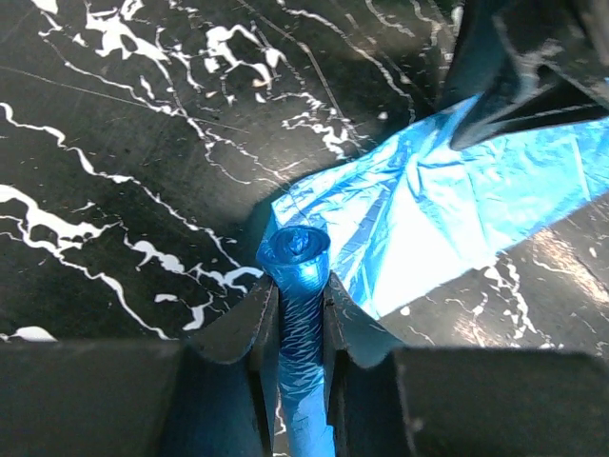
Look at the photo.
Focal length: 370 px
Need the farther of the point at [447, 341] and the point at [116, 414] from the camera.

The point at [447, 341] is the farther one.

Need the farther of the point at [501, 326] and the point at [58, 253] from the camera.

The point at [501, 326] is the farther one.

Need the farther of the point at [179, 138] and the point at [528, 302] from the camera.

The point at [528, 302] is the farther one.

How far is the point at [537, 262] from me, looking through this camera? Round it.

The point at [537, 262] sits about 11 inches away.

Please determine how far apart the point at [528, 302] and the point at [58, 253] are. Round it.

Around 12 inches.

